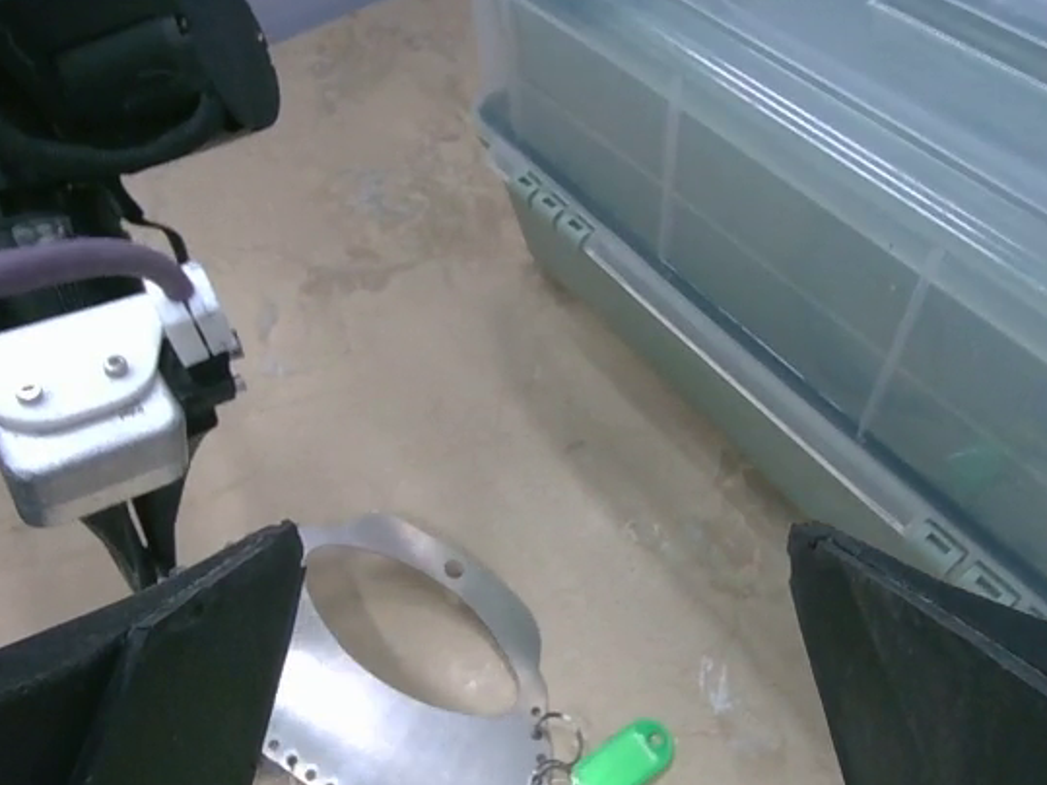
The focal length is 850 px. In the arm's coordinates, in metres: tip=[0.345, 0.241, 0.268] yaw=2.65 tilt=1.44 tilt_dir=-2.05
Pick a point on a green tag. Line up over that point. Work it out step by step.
Green tag: pixel (620, 766)
Spot straight below the gripper: (607, 775)
Offset right in the picture ≈ 0.006 m
Offset up in the picture ≈ 0.004 m
Picture right, in the arm's axes = (cos(yaw), sin(yaw)) = (cos(2.65), sin(2.65)) = (-0.882, 0.472)
Picture up, in the arm's axes = (-sin(yaw), cos(yaw)) = (-0.472, -0.882)
Move = offset right × picture right + offset up × picture up = 0.006 × (-0.882, 0.472) + 0.004 × (-0.472, -0.882) = (-0.007, -0.001) m
New position = tip + move = (0.345, 0.241) + (-0.007, -0.001) = (0.338, 0.240) m
Length of the move = √((-0.007)² + (-0.001)²) = 0.007 m
Lined up before moving (within 0.02 m)? 0.007 < 0.02, so yes
